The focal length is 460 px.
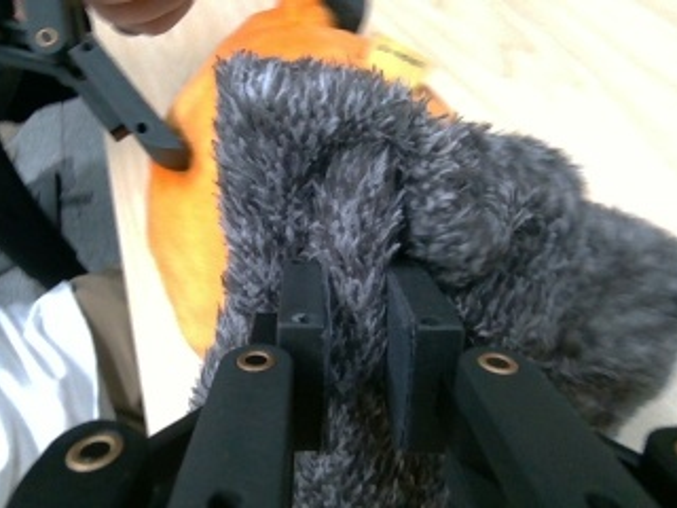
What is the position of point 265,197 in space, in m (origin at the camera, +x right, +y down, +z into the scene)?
(-0.015, -0.012, 0.094)

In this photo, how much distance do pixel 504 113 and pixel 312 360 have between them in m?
0.212

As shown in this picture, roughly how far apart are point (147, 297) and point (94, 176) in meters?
1.319

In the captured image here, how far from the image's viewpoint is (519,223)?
0.100 m

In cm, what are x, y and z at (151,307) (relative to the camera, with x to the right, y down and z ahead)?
(-9.7, 2.8, 23.2)

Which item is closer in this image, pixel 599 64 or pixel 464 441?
pixel 464 441

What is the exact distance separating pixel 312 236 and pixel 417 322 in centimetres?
3.2

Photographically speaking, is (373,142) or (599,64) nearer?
(373,142)

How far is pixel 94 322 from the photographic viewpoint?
331 mm

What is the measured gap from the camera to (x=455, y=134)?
0.098m

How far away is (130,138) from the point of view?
12.02 inches

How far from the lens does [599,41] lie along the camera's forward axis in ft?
0.833

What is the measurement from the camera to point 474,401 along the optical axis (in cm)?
6.4

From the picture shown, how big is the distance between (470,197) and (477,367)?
0.038 meters

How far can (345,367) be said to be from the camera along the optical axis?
0.090 meters

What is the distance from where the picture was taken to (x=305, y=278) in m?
0.087

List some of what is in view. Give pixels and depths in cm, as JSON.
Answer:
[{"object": "grey fur", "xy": [491, 223], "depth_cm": 9.6}]

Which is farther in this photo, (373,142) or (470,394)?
(373,142)
